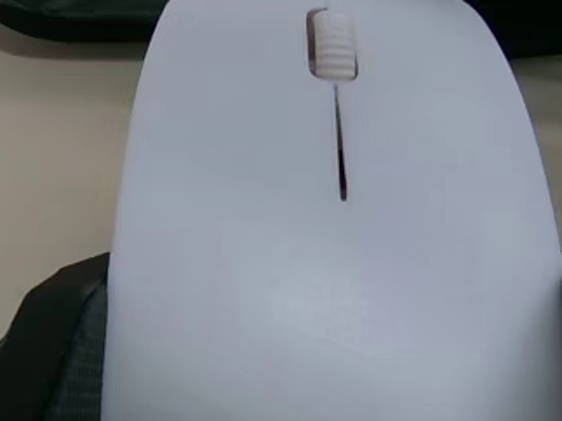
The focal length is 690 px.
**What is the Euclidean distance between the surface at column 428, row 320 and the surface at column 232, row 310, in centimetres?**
About 2 cm, straight-line.

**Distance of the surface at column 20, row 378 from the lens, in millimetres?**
Maybe 66 mm.

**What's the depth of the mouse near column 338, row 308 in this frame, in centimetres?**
The camera is 8 cm from the mouse near column 338, row 308.

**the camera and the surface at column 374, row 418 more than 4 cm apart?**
yes

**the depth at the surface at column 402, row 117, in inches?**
Roughly 4 in.

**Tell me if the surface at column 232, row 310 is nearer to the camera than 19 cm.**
yes

